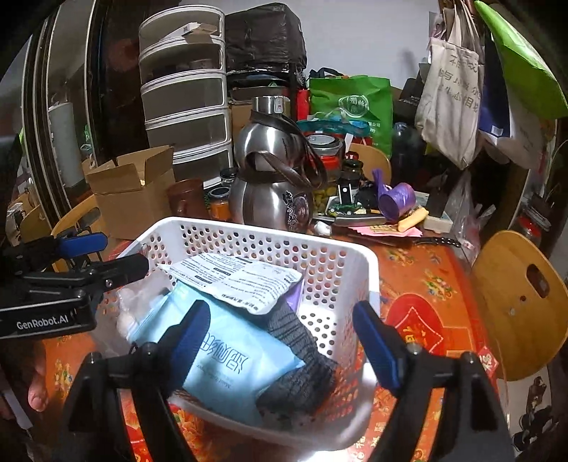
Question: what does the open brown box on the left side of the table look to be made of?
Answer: It looks like it's made of cardboard.

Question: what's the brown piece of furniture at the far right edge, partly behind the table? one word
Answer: Chair

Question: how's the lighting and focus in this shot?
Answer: Bright enough, mostly sharp

Question: Is it the white perforated basket @ (270, 231) or the light blue pack @ (231, 363) that's farther from the camera?
Answer: the white perforated basket

